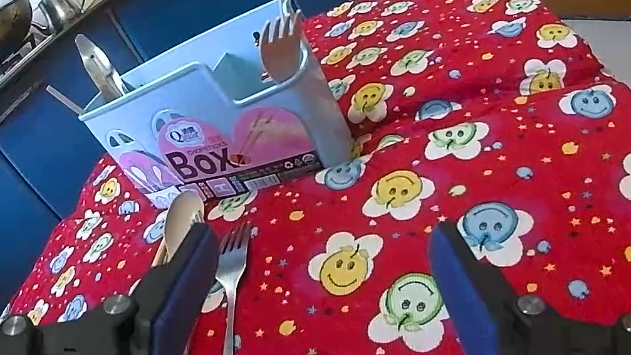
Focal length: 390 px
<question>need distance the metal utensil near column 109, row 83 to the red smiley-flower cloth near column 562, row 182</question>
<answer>roughly 34.4cm</answer>
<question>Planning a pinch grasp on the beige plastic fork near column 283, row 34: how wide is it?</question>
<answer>roughly 2.4cm</answer>
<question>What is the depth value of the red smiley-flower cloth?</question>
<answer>roughly 16.1cm</answer>
